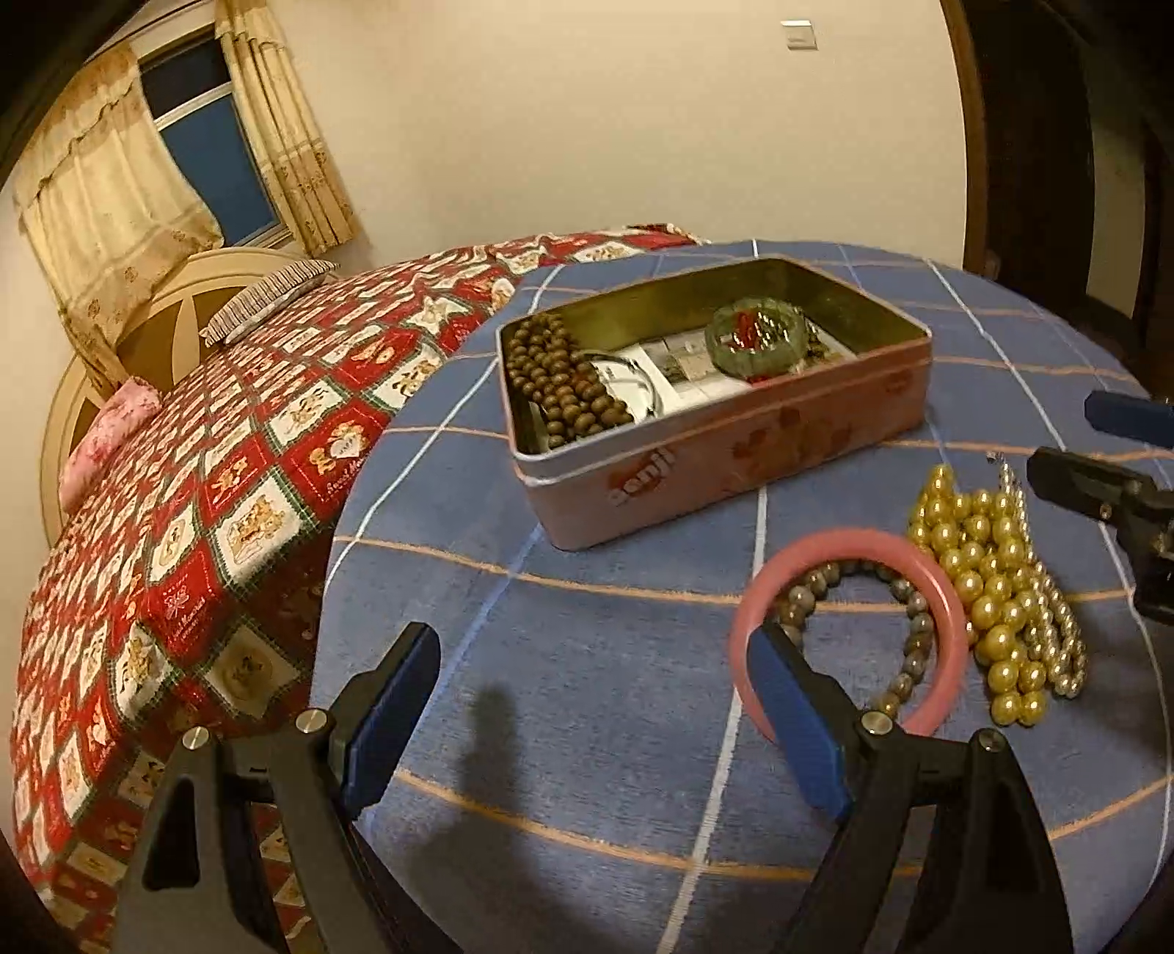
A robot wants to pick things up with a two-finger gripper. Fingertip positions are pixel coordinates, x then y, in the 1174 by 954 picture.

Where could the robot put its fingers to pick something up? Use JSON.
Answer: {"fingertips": [[493, 395], [599, 363]]}

